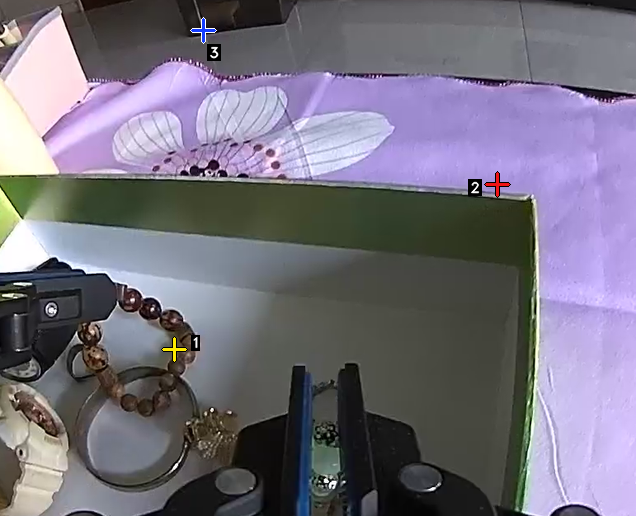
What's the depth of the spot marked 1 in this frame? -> 23.5 centimetres
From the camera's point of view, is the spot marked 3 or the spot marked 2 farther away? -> the spot marked 3
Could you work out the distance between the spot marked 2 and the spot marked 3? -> 161.3 centimetres
